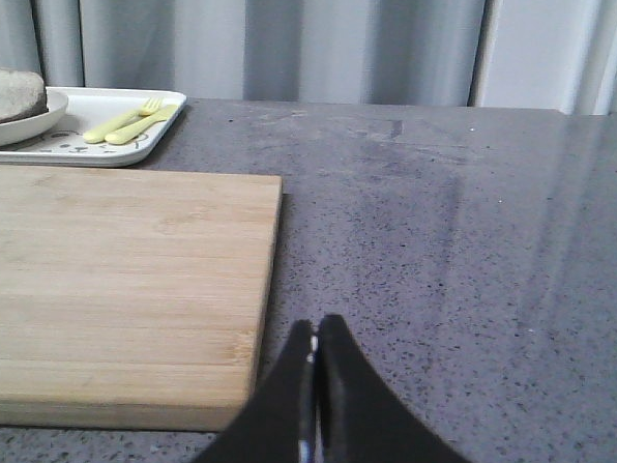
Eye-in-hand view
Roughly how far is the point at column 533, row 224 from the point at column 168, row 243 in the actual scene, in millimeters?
265mm
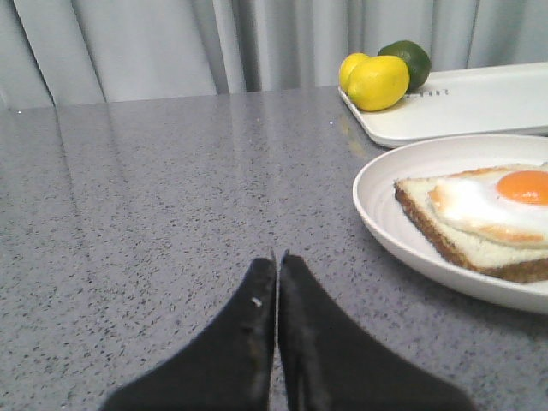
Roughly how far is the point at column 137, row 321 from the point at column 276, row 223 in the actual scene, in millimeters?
117mm
